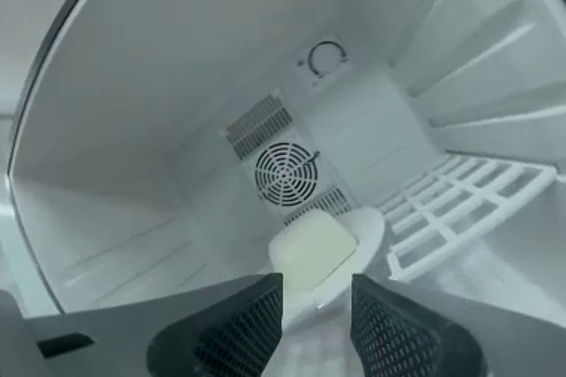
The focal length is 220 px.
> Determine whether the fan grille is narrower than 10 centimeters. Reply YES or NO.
YES
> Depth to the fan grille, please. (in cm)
27.6 centimeters
